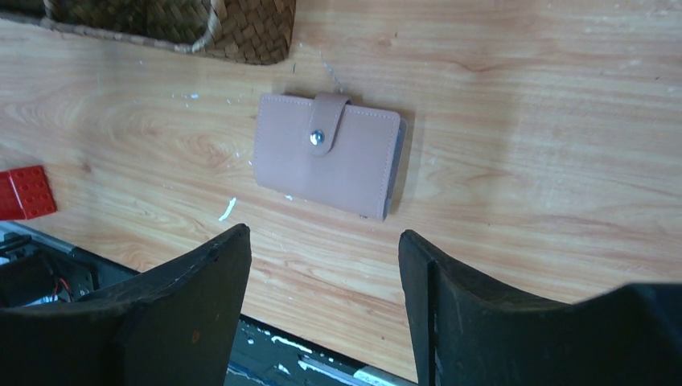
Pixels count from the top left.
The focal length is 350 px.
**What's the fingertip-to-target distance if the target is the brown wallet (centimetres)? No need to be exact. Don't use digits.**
Ten centimetres.

